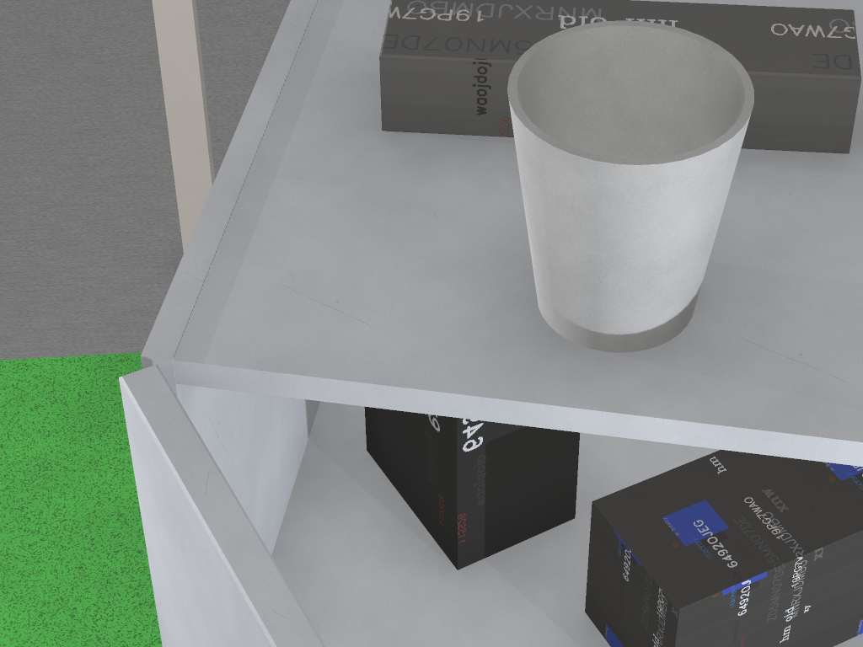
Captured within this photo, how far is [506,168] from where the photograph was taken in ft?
2.457

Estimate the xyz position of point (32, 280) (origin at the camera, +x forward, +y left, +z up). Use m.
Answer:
(2.695, 0.543, 0.059)

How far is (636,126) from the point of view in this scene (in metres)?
0.681

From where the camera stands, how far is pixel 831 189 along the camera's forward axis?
0.737 metres

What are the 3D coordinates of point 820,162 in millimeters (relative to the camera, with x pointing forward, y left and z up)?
(750, -147, 61)

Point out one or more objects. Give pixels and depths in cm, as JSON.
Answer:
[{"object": "cup", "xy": [624, 213], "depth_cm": 62.1}]

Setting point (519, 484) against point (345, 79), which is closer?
point (345, 79)

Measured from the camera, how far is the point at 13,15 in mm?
3174

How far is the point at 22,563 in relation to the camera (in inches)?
45.17

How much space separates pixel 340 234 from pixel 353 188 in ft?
0.090

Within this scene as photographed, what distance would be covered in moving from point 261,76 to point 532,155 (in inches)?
7.94

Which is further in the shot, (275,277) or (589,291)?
(275,277)

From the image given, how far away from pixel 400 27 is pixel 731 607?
25.9 cm

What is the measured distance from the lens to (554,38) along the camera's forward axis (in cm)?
65.5

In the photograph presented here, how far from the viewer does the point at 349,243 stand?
2.354 ft

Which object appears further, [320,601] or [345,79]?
[320,601]

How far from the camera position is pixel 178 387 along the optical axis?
68.4 centimetres

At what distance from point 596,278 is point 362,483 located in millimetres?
282
